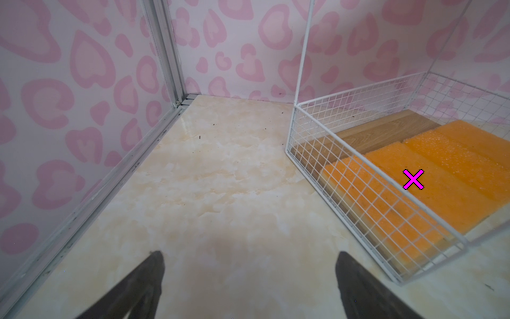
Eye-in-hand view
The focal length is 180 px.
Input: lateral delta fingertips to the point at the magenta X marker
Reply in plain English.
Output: For the point at the magenta X marker: 202 mm right.
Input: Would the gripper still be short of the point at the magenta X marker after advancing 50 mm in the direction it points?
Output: yes
